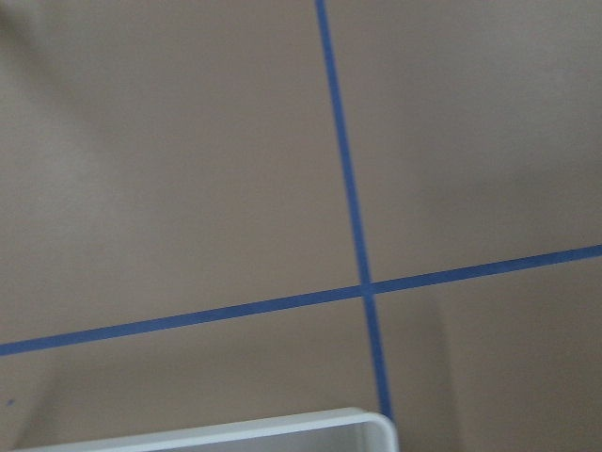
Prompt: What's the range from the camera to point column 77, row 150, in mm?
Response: roughly 433mm

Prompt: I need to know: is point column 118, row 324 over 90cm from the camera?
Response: no

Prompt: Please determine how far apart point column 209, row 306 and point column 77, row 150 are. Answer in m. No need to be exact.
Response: roughly 0.21m

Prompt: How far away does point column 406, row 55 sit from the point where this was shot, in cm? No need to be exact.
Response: roughly 44cm

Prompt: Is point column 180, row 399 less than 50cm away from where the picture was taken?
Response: yes

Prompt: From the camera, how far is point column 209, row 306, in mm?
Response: roughly 388mm

